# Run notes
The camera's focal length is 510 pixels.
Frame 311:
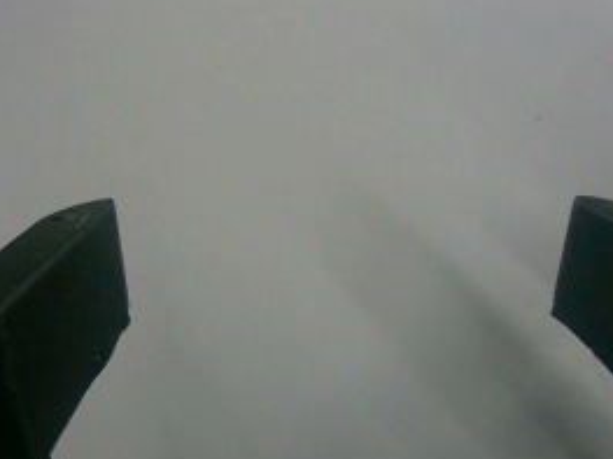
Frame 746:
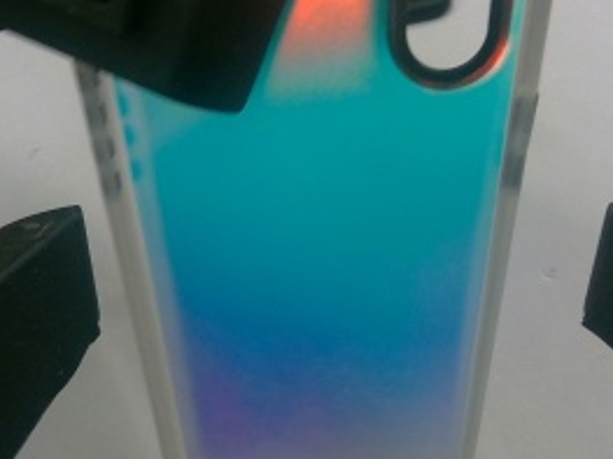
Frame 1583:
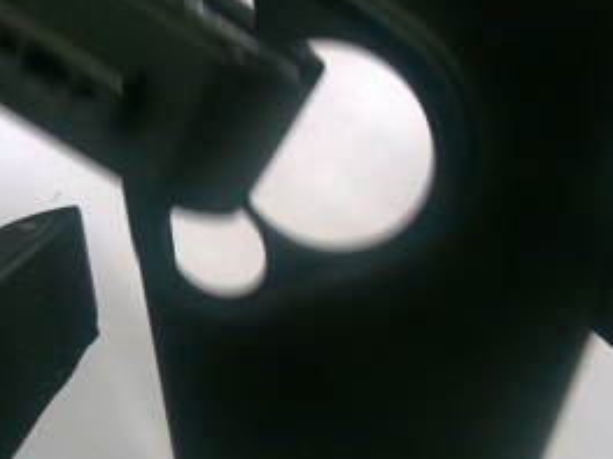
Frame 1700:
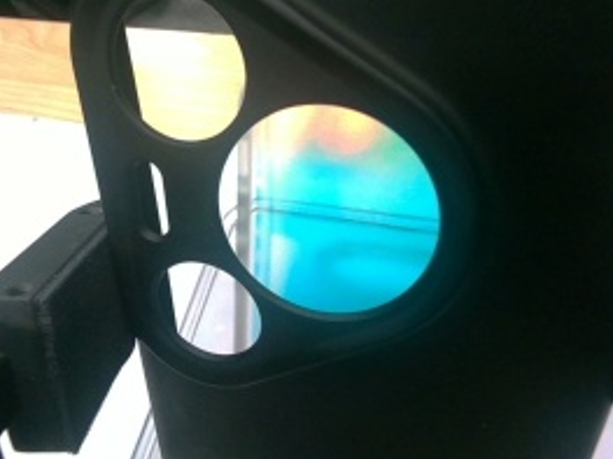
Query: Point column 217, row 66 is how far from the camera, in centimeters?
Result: 30.0 centimetres.
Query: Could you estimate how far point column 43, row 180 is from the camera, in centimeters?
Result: 24.2 centimetres.
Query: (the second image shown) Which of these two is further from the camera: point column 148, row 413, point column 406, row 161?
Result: Point column 148, row 413.
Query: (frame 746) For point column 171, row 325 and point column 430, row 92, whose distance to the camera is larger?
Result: Point column 171, row 325.
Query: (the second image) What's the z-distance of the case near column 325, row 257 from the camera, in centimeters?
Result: 7.9 centimetres.
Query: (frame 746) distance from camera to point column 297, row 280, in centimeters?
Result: 8.1 centimetres.
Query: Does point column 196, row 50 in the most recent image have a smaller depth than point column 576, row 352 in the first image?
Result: No.
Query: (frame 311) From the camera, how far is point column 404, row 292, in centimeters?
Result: 14.5 centimetres.
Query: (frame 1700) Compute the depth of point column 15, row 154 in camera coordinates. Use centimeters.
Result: 25.4 centimetres.
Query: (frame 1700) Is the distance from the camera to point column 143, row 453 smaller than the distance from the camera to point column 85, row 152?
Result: Yes.
